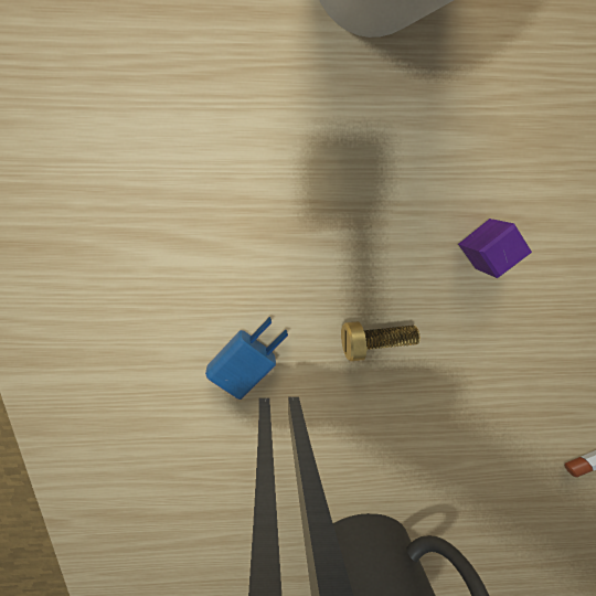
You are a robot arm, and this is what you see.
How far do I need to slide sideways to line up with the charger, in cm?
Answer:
left by 1.9 centimeters
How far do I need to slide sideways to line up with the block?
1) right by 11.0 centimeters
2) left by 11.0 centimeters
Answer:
1
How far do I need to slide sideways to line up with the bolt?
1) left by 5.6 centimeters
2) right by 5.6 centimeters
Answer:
2
